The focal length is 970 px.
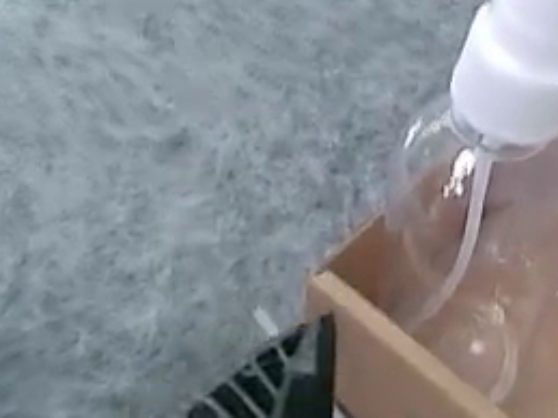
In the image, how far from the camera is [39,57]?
1.297 feet

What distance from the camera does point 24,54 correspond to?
396 mm

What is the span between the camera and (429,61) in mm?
392

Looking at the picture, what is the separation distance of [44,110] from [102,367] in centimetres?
11.6

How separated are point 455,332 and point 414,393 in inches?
1.41

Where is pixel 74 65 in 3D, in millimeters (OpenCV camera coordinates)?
(-78, -56, 393)

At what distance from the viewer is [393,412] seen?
0.266 m

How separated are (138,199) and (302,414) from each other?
22.8 cm

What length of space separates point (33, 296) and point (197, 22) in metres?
0.145

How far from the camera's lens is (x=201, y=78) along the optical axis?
0.388 meters

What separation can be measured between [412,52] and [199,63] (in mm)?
86

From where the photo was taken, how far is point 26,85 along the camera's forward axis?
0.384 meters

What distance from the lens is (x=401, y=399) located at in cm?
25.8

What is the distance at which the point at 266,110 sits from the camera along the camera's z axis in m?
0.374

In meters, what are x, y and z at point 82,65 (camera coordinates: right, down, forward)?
(-0.075, -0.056, 0.393)

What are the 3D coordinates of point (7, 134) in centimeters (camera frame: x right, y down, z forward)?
(-9.5, -2.7, 36.6)

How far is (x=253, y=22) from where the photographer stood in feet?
1.345
